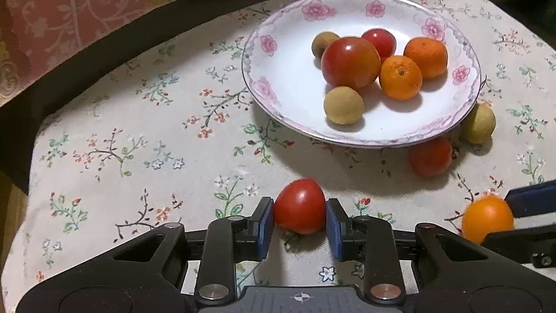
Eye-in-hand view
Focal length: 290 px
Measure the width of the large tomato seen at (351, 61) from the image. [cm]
4.1 centimeters
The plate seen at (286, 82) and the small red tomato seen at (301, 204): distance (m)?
0.108 meters
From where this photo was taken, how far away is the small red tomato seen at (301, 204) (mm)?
142 millimeters
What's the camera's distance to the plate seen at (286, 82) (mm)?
219 millimeters
